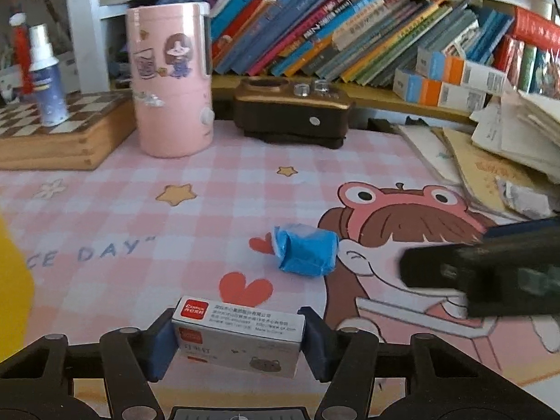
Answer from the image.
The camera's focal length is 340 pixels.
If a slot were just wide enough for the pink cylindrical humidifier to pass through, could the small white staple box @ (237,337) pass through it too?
yes
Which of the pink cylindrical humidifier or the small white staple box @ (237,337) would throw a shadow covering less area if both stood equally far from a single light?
the small white staple box
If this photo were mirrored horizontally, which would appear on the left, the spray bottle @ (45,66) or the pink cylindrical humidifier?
the pink cylindrical humidifier
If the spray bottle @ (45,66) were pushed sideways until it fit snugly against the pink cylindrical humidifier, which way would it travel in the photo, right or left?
right
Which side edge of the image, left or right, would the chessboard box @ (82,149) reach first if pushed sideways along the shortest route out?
left
